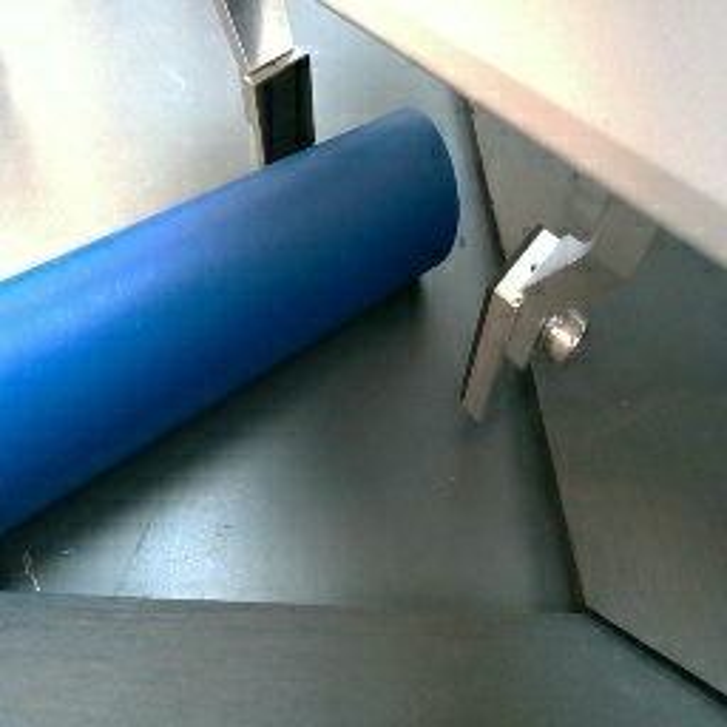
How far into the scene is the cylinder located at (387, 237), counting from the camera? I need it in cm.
12.5 centimetres
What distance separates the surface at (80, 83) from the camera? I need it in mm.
196 millimetres
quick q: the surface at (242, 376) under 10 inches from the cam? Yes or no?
yes
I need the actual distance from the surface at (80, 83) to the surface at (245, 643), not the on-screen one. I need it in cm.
20.0 centimetres
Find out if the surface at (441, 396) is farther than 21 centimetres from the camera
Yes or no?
no
